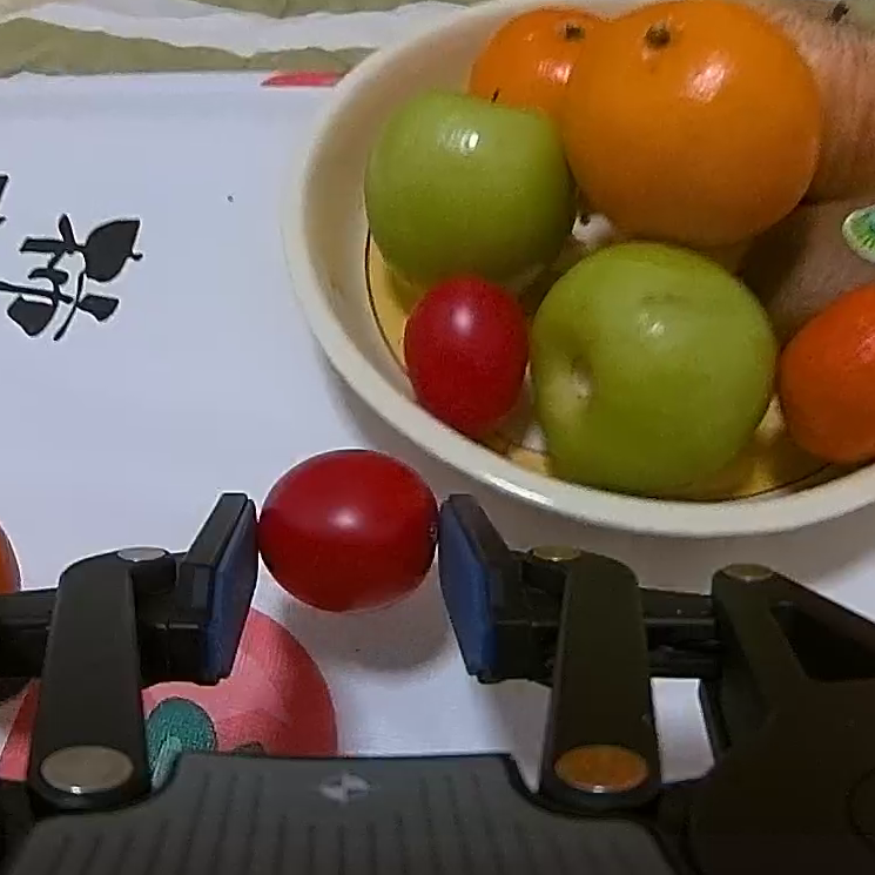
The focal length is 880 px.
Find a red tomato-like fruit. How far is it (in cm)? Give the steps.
Position in the image: (343, 531)
Opposite edges: (347, 450), (347, 611)
Size in pixels = 611 − 450 = 161 px
Actual size ≈ 2.6 cm
Distance = focal length × actual size ÷ size in pixels = 880 × 2.6 ÷ 161 = 14.2 cm
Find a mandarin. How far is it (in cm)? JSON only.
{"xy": [695, 107], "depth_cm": 16.7}
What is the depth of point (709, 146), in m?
0.167
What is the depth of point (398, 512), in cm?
13.4
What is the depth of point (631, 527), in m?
0.158
